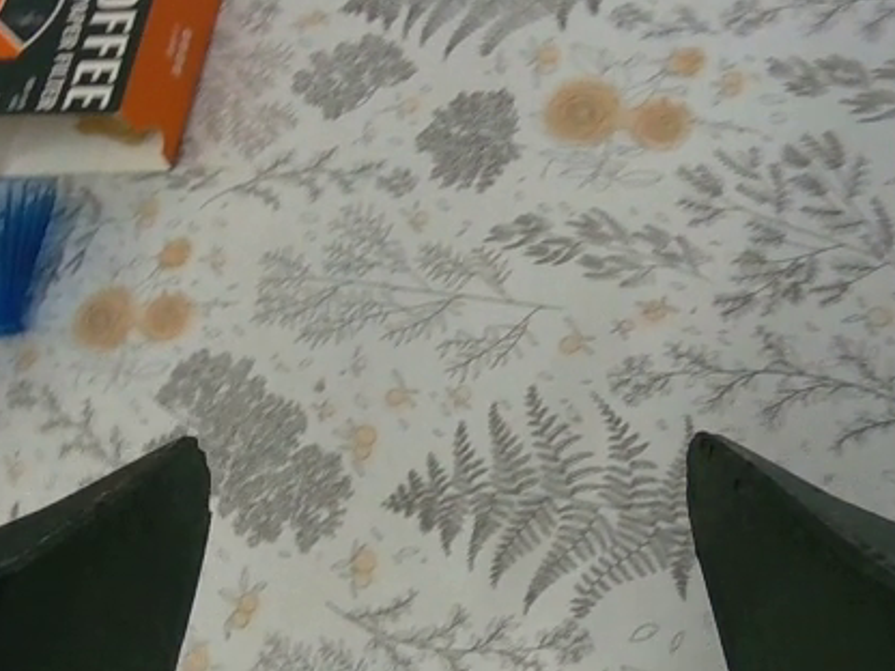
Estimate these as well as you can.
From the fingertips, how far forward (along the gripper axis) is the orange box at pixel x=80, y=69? approx. 336 millimeters
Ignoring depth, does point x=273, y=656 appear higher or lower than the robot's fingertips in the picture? lower
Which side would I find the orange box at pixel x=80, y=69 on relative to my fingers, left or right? left
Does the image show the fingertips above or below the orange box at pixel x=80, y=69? below
